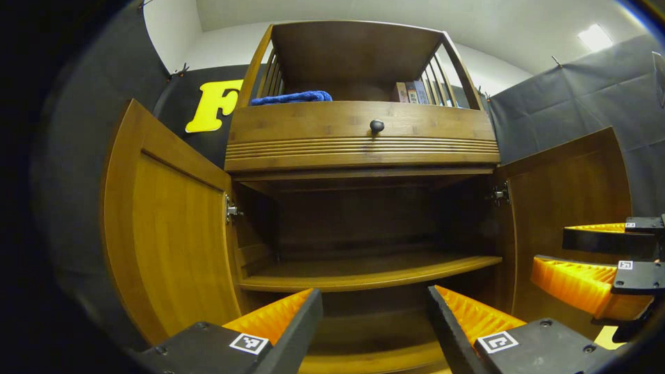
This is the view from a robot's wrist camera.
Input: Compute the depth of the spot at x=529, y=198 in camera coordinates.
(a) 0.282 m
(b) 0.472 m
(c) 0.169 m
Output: (a) 0.282 m
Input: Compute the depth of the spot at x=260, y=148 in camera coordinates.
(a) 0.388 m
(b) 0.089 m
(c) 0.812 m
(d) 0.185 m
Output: (a) 0.388 m
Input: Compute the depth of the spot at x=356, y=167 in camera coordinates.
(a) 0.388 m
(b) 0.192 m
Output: (a) 0.388 m
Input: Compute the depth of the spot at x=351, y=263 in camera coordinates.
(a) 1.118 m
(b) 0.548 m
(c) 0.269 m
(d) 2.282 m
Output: (b) 0.548 m
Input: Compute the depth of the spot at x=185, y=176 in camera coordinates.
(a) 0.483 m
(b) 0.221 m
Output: (b) 0.221 m
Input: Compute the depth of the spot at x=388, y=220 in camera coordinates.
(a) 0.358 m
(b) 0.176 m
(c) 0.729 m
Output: (c) 0.729 m
